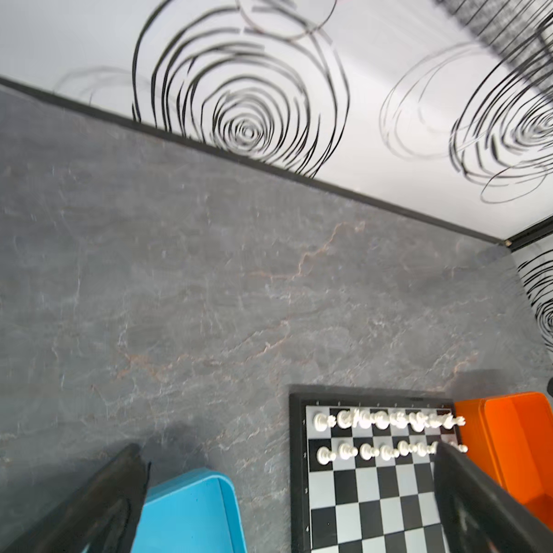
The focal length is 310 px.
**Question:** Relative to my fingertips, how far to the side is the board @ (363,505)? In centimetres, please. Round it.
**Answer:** right: 9

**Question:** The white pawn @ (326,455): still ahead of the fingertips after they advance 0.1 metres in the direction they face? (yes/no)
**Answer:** yes

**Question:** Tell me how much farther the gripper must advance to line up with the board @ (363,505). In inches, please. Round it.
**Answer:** 6

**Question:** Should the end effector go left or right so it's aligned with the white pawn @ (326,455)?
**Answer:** right

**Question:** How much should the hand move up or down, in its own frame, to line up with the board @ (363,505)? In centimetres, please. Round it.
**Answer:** down: 29

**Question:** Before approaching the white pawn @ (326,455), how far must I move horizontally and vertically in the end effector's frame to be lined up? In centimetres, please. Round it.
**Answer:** right: 4, then down: 23

